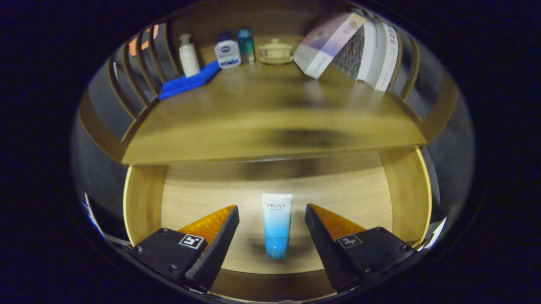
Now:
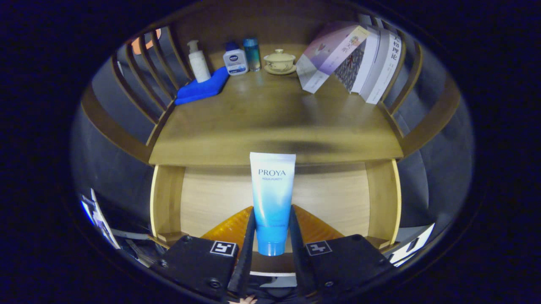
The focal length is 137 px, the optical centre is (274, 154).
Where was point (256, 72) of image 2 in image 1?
[250, 65]
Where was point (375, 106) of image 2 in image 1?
[385, 93]
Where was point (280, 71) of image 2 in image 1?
[276, 61]
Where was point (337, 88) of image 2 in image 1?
[341, 75]
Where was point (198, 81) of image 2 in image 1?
[187, 75]
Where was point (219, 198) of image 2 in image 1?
[205, 210]
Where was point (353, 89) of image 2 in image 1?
[359, 76]
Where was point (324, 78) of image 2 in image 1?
[328, 60]
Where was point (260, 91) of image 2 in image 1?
[254, 78]
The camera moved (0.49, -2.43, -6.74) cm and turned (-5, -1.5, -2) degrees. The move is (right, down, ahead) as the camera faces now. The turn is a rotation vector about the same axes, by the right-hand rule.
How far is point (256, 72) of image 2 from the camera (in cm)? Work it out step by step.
Match in image 1: (250, 65)
Lens distortion: too large to triangulate
Estimated depth ≈ 32.4 cm
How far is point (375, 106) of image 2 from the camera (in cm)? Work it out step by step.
Match in image 1: (385, 93)
Lens distortion: too large to triangulate
Estimated depth ≈ 23.8 cm
